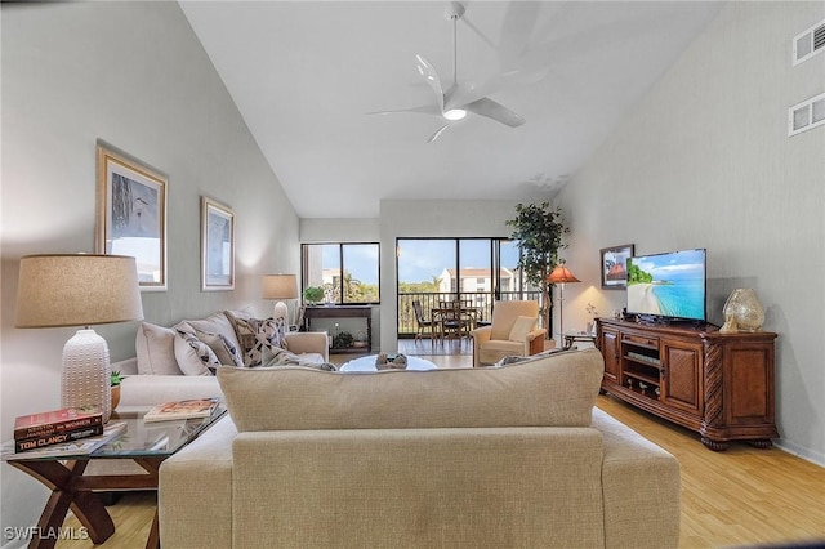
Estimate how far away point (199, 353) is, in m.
2.41
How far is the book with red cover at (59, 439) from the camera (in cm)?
138.4
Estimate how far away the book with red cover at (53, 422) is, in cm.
140.8
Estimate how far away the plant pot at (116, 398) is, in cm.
183.0
